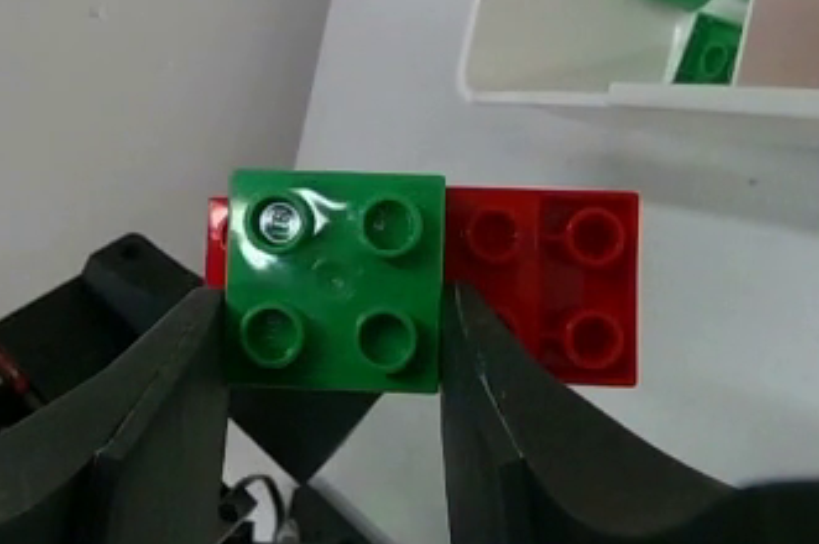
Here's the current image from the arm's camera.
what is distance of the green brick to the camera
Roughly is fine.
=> 14 cm
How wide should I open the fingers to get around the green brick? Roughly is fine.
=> 3 cm
